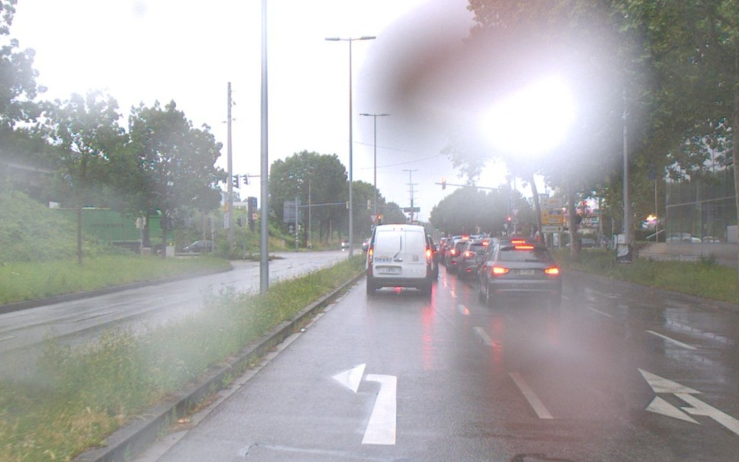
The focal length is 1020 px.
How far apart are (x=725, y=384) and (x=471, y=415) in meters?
3.59

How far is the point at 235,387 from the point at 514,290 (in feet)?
44.2

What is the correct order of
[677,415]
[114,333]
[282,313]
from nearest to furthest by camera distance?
[677,415], [114,333], [282,313]

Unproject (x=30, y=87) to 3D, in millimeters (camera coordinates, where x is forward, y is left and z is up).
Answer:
(29282, 9718, 3920)

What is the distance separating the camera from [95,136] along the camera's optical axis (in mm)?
42781

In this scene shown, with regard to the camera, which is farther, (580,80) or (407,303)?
(580,80)

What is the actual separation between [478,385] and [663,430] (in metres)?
2.72

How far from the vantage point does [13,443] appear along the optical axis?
17.7 feet

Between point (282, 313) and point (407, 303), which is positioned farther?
point (407, 303)

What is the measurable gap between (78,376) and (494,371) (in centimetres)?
493

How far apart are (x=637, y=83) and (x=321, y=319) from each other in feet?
67.3

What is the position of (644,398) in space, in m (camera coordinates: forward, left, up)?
(9.86, -2.65, -1.54)

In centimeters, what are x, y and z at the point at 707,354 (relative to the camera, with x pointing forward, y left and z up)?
(1339, -441, -154)

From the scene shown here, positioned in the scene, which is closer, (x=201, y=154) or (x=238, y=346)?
(x=238, y=346)

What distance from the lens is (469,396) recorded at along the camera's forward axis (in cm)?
977

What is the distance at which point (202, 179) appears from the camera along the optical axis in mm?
56846

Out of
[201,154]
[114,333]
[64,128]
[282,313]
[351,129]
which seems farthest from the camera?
[201,154]

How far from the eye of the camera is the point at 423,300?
2656cm

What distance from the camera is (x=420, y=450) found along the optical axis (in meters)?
7.22

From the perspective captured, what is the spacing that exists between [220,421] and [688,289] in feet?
70.2

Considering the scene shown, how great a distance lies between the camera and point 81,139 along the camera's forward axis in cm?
4281

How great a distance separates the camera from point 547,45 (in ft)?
101

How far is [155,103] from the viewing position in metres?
57.9
